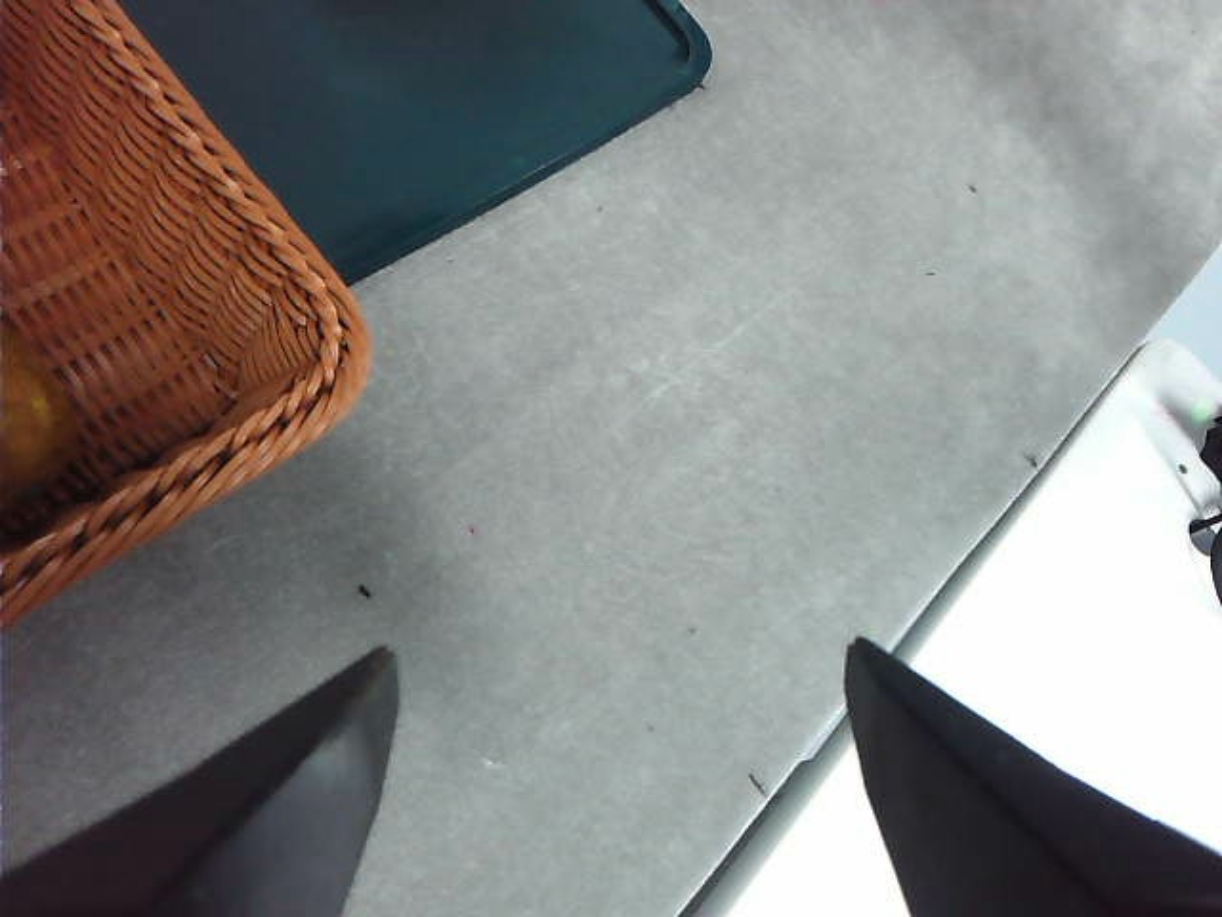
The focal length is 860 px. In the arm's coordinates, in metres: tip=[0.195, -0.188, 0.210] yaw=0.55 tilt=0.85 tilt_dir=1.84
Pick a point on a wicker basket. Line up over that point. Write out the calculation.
Wicker basket: at (205, 342)
Spot straight below the gripper: (459, 788)
Error right in the picture ≈ -0.099 m
Error up in the picture ≈ 0.135 m
Picture right, in the arm's axes = (cos(yaw), sin(yaw)) = (cos(0.55), sin(0.55)) = (0.853, 0.523)
Picture up, in the arm's axes = (-sin(yaw), cos(yaw)) = (-0.523, 0.853)
Move = error right × picture right + error up × picture up = -0.099 × (0.853, 0.523) + 0.135 × (-0.523, 0.853) = (-0.155, 0.063) m
Target = tip + move = (0.195, -0.188) + (-0.155, 0.063) = (0.040, -0.125) m
Length of the move = √((-0.155)² + 0.063²) = 0.167 m
Lined up before moving (within 0.02 m)? 0.167 ≥ 0.02, so no
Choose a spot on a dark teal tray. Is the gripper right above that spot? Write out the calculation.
Dark teal tray: at (392, 119)
Spot straight below the gripper: (459, 788)
Error right in the picture ≈ -0.052 m
Error up in the picture ≈ 0.256 m
Picture right, in the arm's axes = (cos(yaw), sin(yaw)) = (cos(0.55), sin(0.55)) = (0.853, 0.523)
Picture up, in the arm's axes = (-sin(yaw), cos(yaw)) = (-0.523, 0.853)
Move = error right × picture right + error up × picture up = -0.052 × (0.853, 0.523) + 0.256 × (-0.523, 0.853) = (-0.178, 0.191) m
Target = tip + move = (0.195, -0.188) + (-0.178, 0.191) = (0.017, 0.003) m
Length of the move = √((-0.178)² + 0.191²) = 0.261 m
Lined up (within 0.02 m)? 0.261 ≥ 0.02, so no
